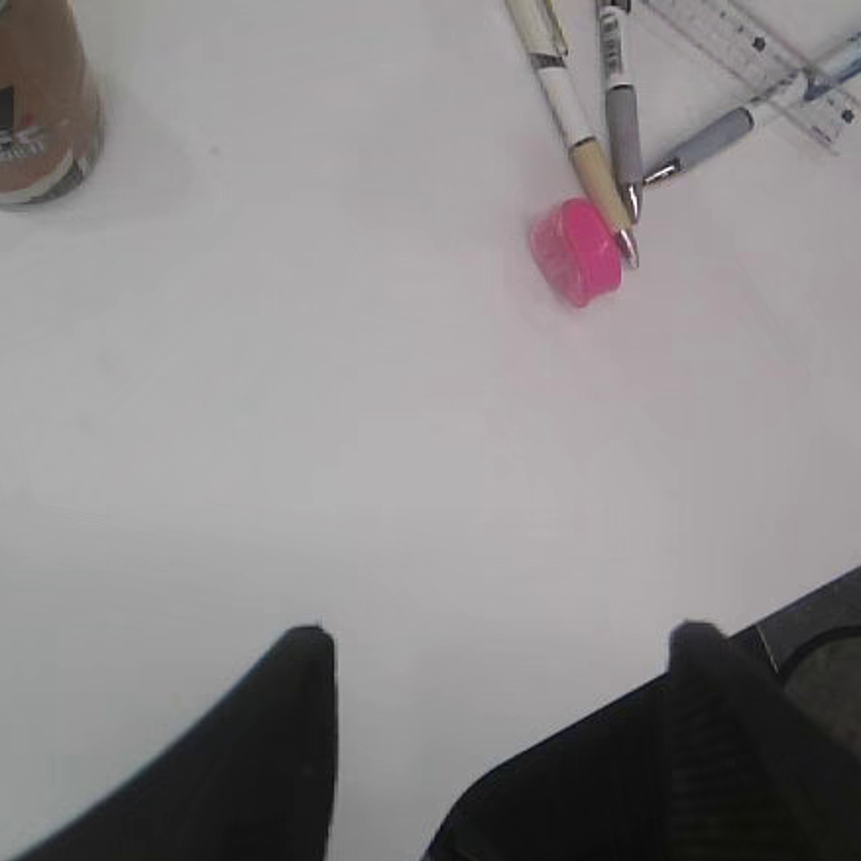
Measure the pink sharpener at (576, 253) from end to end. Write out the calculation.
Real span: about 3.6 cm
Edges: (554, 210), (599, 295)
Apparent span = sqrt((599 - 554)^2 + (295 - 210)^2) = 96 px
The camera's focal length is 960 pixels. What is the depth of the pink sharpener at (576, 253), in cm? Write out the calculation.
Depth = focal length * real span / apparent span = 960 * 3.6 / 96 = 36.0 cm
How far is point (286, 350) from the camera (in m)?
0.36
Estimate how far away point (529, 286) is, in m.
0.39
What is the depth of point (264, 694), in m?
0.10
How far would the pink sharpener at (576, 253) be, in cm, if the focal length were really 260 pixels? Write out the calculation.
Depth = focal length * real span / apparent span = 260 * 3.6 / 96 = 9.8 cm
